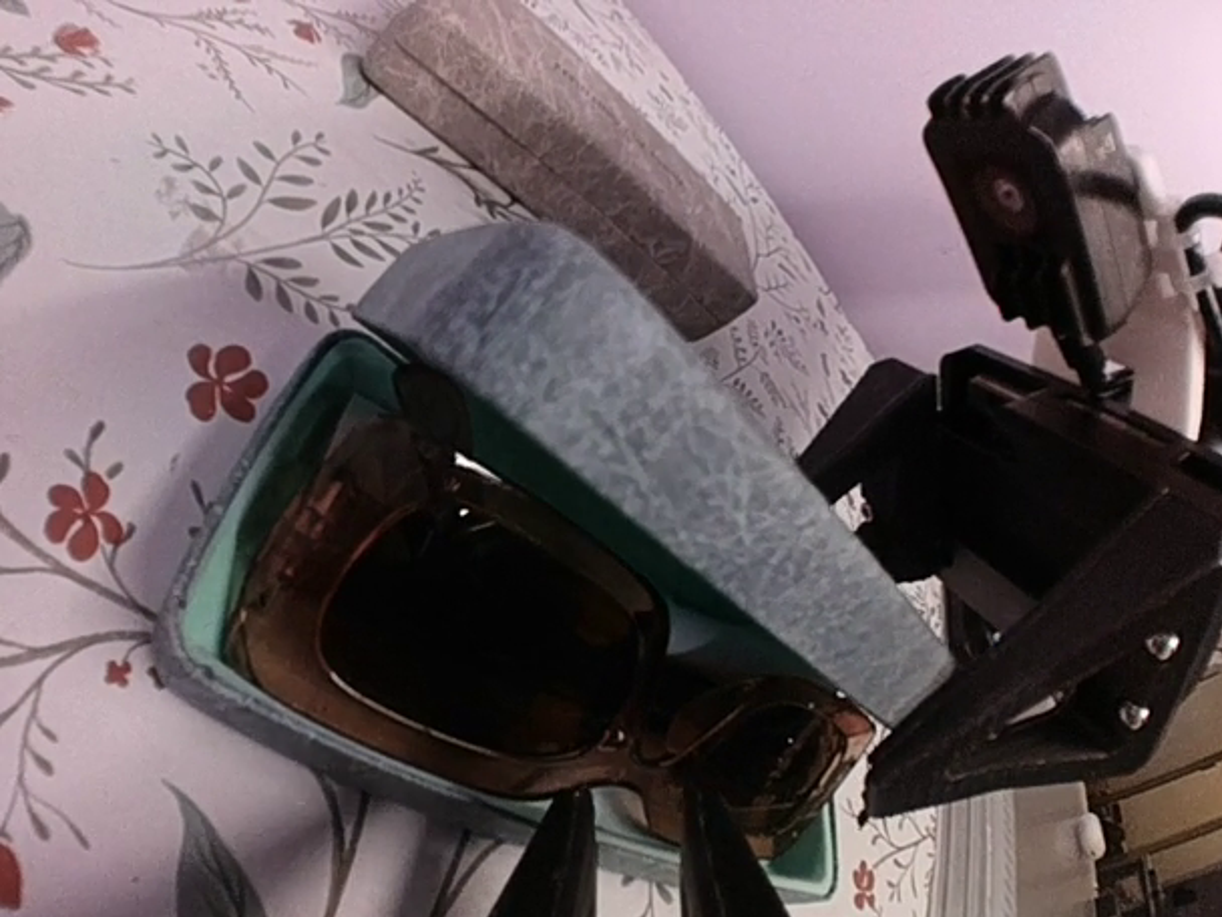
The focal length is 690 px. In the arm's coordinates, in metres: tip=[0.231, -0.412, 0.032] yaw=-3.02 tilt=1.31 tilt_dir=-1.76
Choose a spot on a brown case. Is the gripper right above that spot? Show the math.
Brown case: pixel (479, 71)
Going straight down, the gripper lands at: (523, 838)
Error right in the image ≈ -0.070 m
Error up in the image ≈ 0.175 m
Image right, in the arm's axes = (cos(yaw), sin(yaw)) = (cos(-3.02), sin(-3.02)) = (-0.993, -0.121)
Image up, in the arm's axes = (-sin(yaw), cos(yaw)) = (0.121, -0.993)
Move = error right * image right + error up * image up = -0.070 * (-0.993, -0.121) + 0.175 * (0.121, -0.993) = (0.091, -0.165) m
New position = tip + move = (0.231, -0.412) + (0.091, -0.165) = (0.322, -0.577) m
Distance to move = sqrt(0.091^2 + (-0.165)^2) = 0.188 m
Lined up (within 0.02 m)? 0.188 >= 0.02, so no
